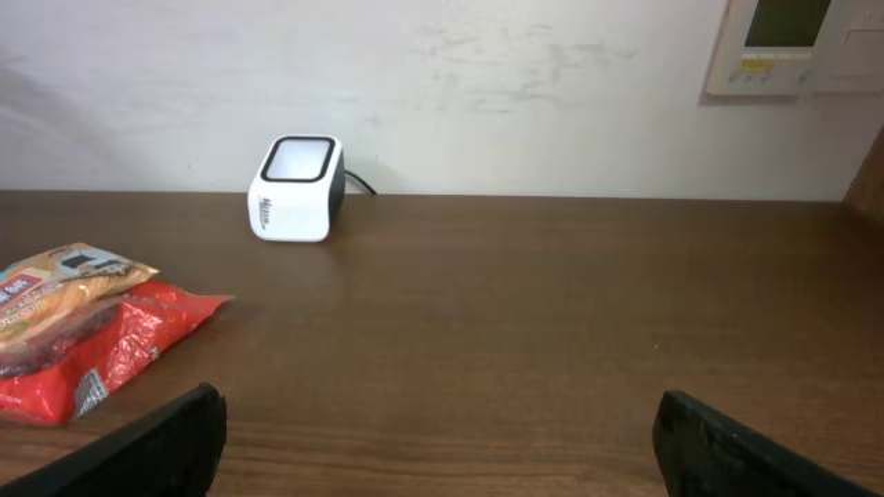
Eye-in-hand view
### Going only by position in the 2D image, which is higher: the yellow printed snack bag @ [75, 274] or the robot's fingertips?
The yellow printed snack bag @ [75, 274]

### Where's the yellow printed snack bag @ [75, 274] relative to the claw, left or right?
Left

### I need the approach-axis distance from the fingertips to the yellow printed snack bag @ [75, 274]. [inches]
About 9.9 in

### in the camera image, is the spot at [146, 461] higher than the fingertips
No

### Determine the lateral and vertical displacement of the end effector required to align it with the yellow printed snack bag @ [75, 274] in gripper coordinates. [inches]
11.9 in to the left, then 4.0 in down

